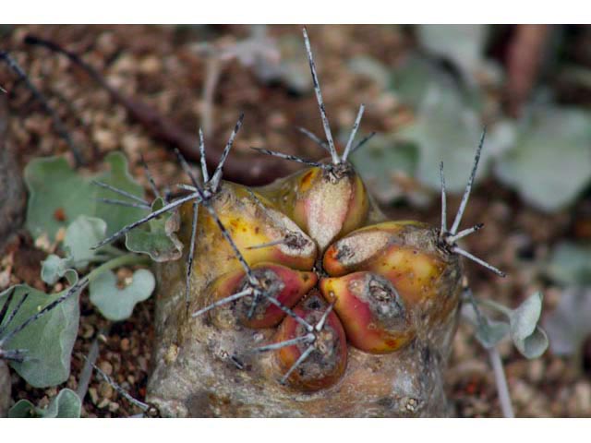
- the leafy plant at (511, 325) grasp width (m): 0.02
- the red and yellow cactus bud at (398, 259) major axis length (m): 0.03
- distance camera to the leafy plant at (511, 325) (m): 0.27
